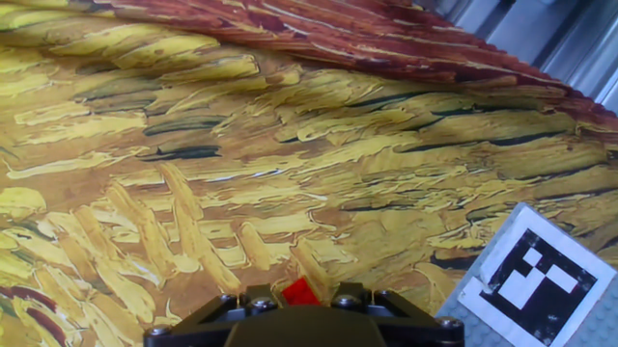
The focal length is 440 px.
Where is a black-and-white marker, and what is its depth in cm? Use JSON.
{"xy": [535, 292], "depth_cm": 26.0}
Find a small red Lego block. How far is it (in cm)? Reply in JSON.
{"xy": [299, 294], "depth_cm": 26.0}
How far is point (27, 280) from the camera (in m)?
0.279
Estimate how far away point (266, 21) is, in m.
0.285
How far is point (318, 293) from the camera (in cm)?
26.8
